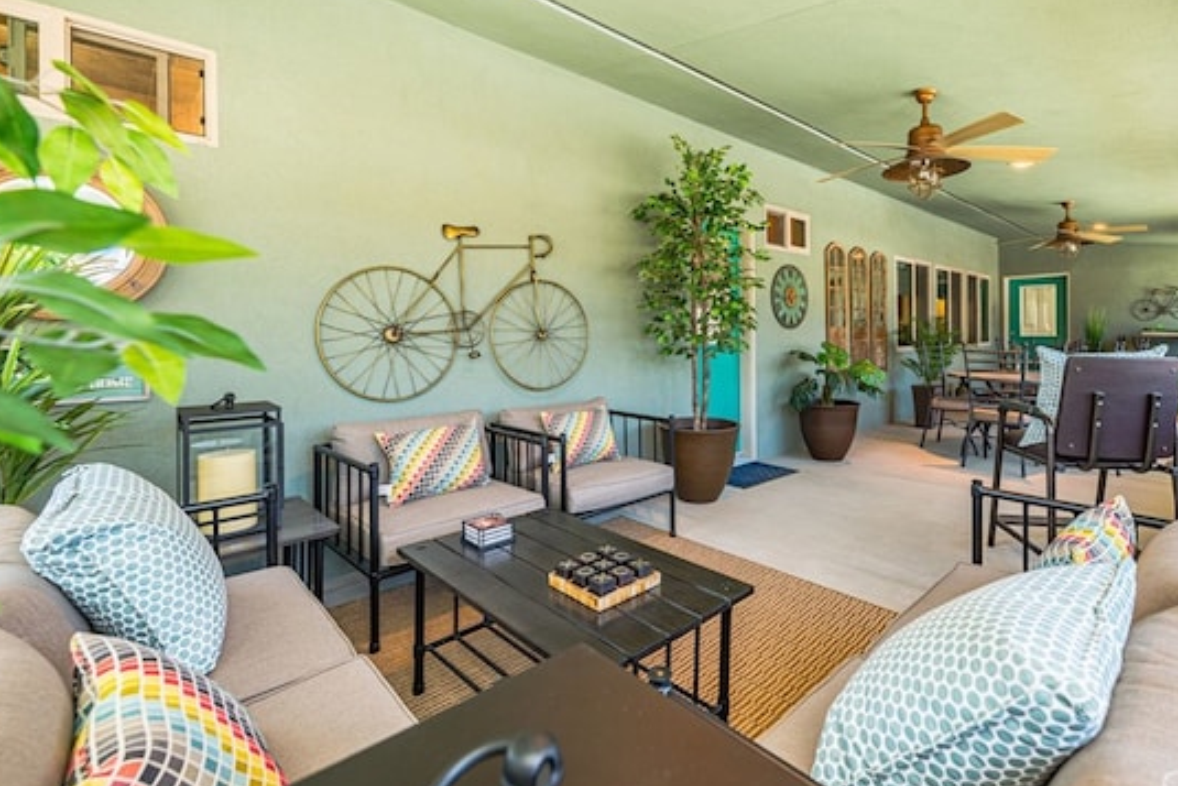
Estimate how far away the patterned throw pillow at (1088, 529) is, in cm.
139.5
